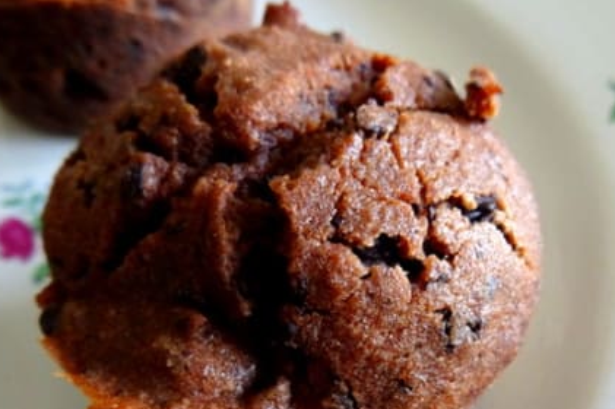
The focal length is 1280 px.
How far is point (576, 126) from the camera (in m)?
0.223
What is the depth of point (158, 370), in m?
0.169
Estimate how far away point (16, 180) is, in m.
0.231
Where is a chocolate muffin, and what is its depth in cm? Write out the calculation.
Position in the image: (292, 260)
Opposite edges: (43, 322), (533, 203)
Apparent size = √((533 − 43)² + (322 − 203)²) = 504 px
Physical size ≈ 6.8 cm
Distance from the camera = focal length × physical size / apparent size = 1280 × 6.8 / 504 = 17.3 cm
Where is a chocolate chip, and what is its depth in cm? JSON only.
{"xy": [389, 256], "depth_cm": 16.8}
